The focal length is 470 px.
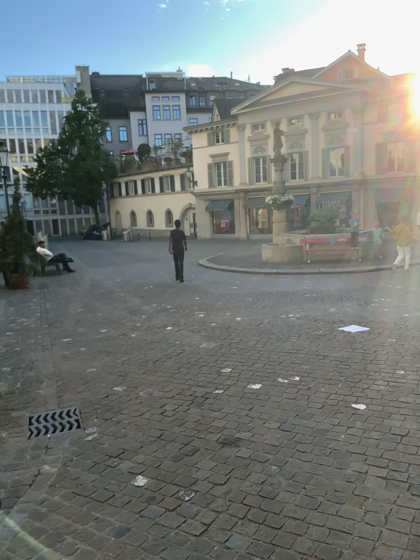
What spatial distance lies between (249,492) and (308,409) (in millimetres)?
1132

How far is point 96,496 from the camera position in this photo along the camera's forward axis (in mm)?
2375

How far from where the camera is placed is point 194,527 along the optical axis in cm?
210

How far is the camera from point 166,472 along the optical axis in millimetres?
2576

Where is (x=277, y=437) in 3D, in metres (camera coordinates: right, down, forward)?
(0.43, 1.02, 2.93)

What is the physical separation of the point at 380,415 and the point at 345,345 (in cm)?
172

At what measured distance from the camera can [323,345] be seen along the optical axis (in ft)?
16.2

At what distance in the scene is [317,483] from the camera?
2400 millimetres

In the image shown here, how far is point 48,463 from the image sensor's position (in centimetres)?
276

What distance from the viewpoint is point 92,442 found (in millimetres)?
3031

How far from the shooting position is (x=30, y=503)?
7.64ft

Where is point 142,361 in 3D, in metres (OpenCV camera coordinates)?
(-0.68, 0.88, 4.75)

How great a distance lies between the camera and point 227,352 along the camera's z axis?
493 cm

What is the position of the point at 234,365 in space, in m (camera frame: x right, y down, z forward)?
(0.24, 0.88, 4.49)

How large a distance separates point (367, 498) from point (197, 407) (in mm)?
1516

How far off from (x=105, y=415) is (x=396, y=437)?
200cm
